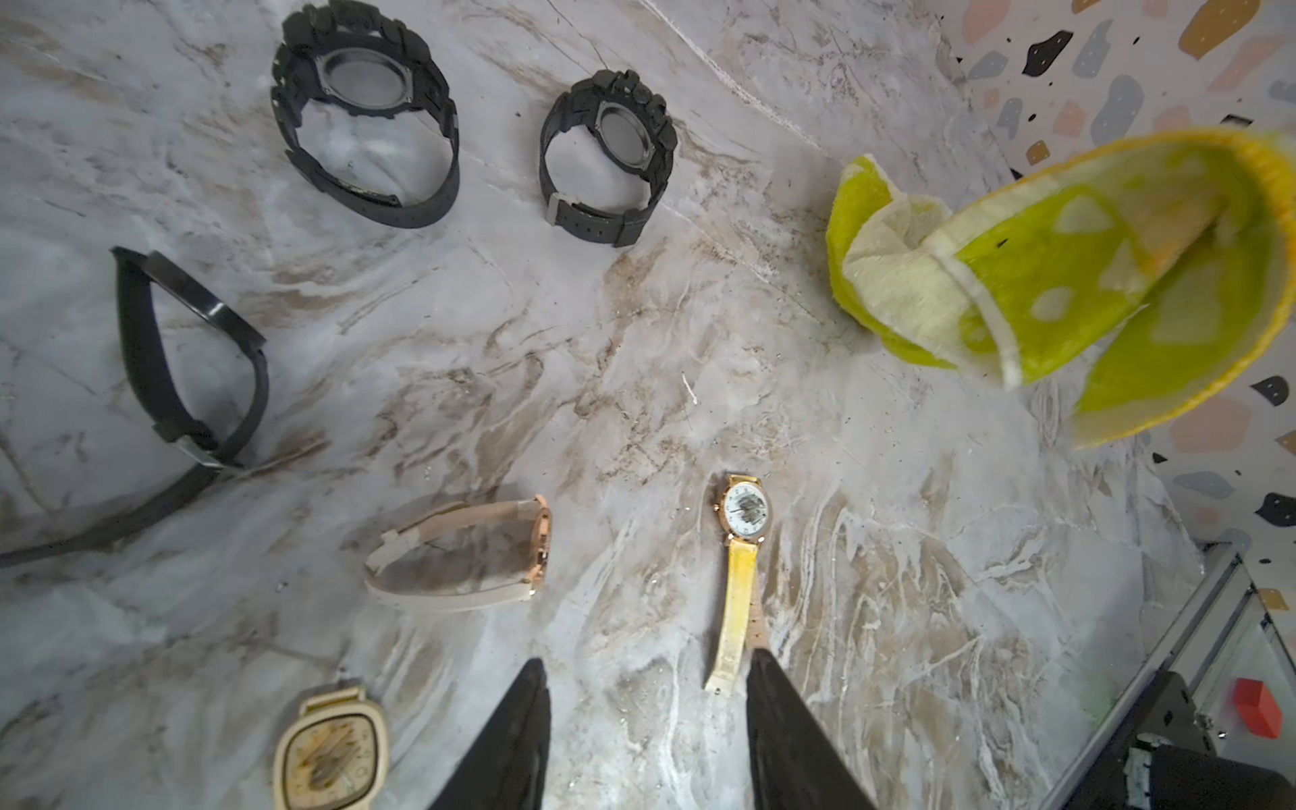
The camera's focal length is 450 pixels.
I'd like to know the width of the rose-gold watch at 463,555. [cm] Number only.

4.2

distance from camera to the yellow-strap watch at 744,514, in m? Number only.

0.245

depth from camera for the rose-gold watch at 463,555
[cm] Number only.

19.8

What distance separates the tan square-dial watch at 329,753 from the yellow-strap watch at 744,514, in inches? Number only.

7.8

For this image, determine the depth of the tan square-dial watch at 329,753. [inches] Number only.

6.4

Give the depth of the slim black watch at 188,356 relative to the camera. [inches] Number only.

7.0

